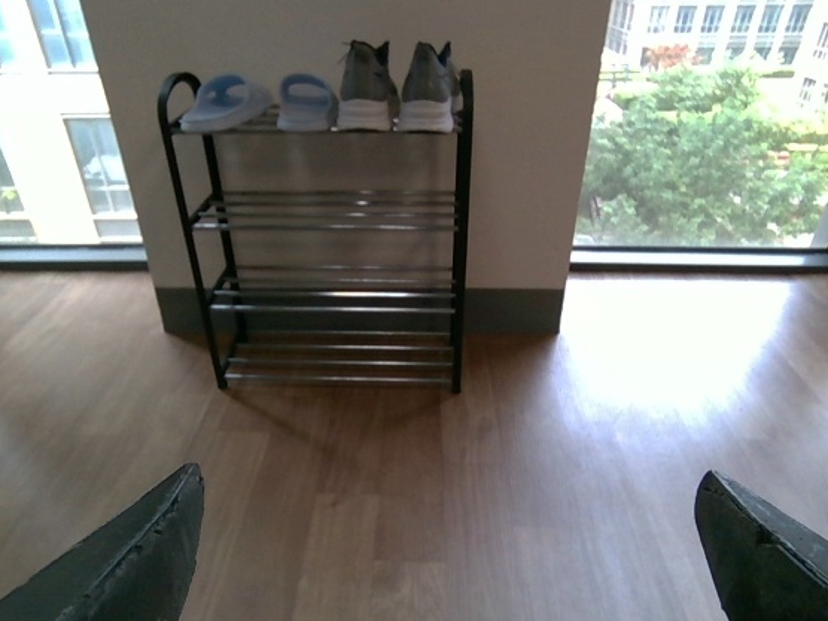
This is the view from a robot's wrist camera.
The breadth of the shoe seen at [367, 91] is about 86 millimetres.
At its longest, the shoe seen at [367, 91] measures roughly 123 millimetres.
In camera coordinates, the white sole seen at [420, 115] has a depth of 959 millimetres.
